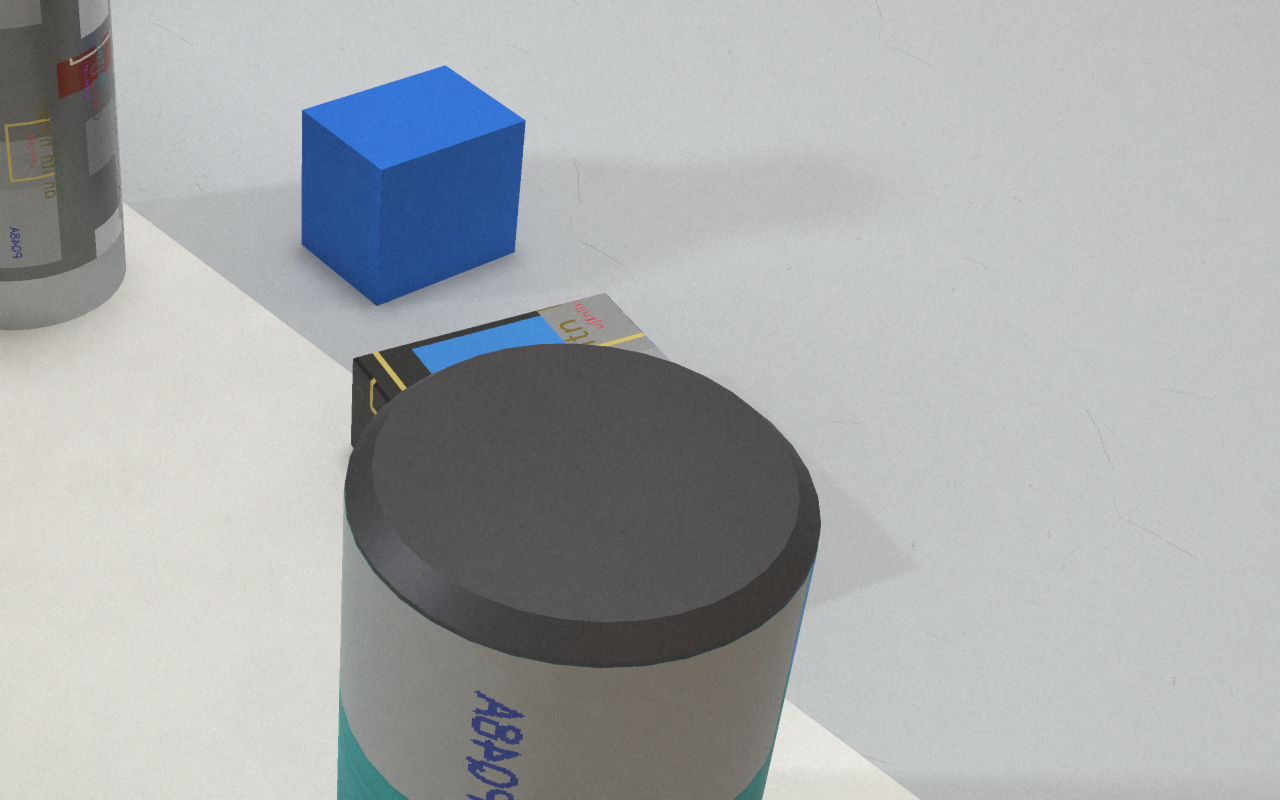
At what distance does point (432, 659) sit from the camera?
0.284m

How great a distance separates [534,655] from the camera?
275 mm

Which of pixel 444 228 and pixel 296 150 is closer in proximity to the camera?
pixel 444 228

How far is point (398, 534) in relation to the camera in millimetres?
286

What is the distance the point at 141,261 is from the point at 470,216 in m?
0.088

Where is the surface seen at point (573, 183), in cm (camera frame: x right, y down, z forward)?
(-2.0, -6.4, 57.9)

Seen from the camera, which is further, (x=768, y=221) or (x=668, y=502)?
(x=768, y=221)

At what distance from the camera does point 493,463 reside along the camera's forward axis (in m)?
0.301

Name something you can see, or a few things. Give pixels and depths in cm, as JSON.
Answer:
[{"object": "block", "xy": [410, 182], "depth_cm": 50.4}]

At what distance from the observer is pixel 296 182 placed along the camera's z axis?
1.847 ft

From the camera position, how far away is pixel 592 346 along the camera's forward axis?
32.7 cm

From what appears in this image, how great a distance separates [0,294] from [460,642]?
253mm

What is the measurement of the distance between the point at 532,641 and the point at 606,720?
0.70 inches

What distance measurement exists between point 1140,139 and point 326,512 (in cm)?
32.1

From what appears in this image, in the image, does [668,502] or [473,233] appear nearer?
[668,502]

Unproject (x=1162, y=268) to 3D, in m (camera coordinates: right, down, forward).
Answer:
(0.154, -0.039, 0.578)

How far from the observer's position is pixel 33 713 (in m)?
0.395

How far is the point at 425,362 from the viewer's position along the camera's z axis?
1.493 ft
